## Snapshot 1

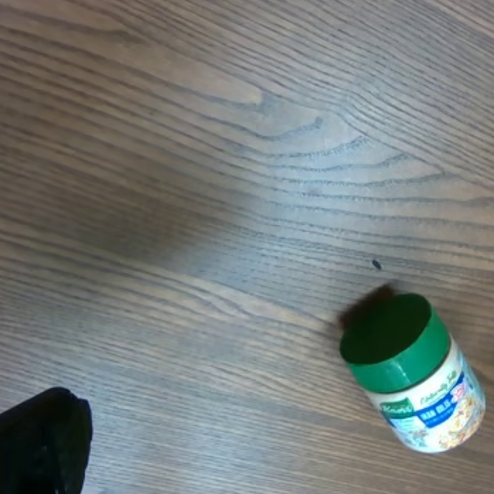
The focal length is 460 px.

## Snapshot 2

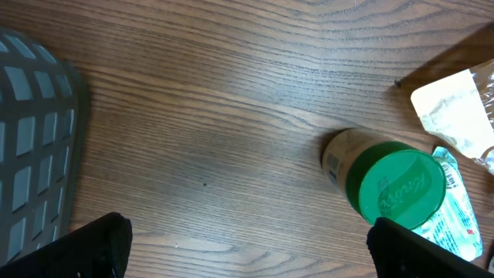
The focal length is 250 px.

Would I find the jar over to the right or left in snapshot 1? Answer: Right
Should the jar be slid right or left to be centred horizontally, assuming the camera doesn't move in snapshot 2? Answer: Left
